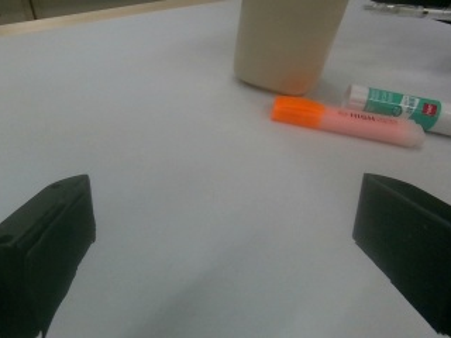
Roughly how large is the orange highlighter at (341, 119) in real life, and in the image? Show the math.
True size ≈ 11.9 cm
Edge pixels: (273, 106), (424, 136)
Apparent size = √((424 - 273)² + (136 - 106)²) = 154 px
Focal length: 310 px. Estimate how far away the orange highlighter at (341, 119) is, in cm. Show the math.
Depth = focal length · true size / apparent size = 310 · 11.9 / 154 = 24.0 cm
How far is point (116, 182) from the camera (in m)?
0.202
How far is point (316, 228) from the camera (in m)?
0.184
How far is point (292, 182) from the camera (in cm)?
21.1
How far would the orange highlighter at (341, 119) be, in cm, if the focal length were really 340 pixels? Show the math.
Depth = focal length · true size / apparent size = 340 · 11.9 / 154 = 26.3 cm
